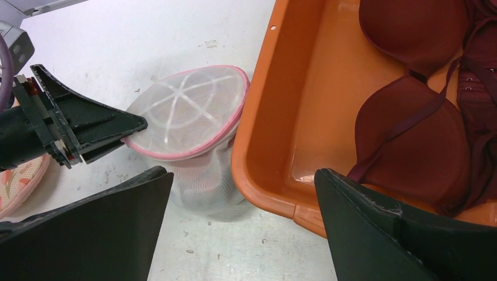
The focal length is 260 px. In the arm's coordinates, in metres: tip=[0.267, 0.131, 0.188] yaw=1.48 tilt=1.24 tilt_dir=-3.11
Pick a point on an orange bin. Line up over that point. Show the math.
Orange bin: at (322, 69)
Going straight down, the gripper lands at: (273, 190)
Offset right in the image ≈ 0.053 m
Offset up in the image ≈ 0.181 m
Image right, in the arm's axes = (cos(yaw), sin(yaw)) = (cos(1.48), sin(1.48)) = (0.091, 0.996)
Image up, in the arm's axes = (-sin(yaw), cos(yaw)) = (-0.996, 0.091)
Move = offset right · image right + offset up · image up = 0.053 · (0.091, 0.996) + 0.181 · (-0.996, 0.091) = (-0.175, 0.069) m
Target = tip + move = (0.267, 0.131) + (-0.175, 0.069) = (0.092, 0.200) m
Distance to move = √((-0.175)² + 0.069²) = 0.188 m
Lined up to begin with (within 0.02 m)? 0.188 ≥ 0.02, so no
